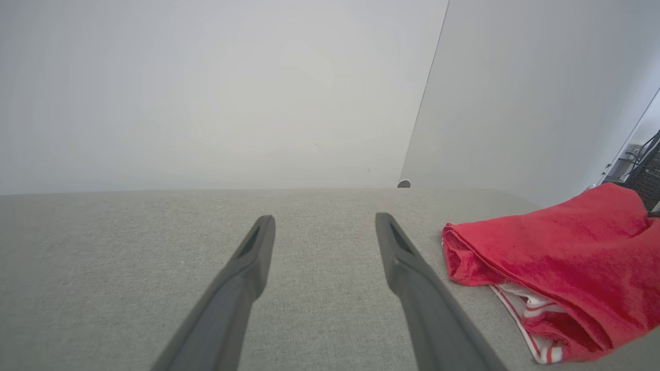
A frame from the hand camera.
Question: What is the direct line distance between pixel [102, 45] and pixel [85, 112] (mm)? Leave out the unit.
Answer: 131

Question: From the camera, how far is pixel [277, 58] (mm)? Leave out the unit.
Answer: 496

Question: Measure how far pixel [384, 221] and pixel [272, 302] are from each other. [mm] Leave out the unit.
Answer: 168

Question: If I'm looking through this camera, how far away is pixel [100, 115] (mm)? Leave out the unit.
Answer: 463

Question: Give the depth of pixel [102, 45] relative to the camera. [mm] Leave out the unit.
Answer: 413

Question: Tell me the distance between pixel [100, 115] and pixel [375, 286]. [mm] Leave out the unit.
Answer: 568

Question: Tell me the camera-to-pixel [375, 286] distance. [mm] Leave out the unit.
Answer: 246

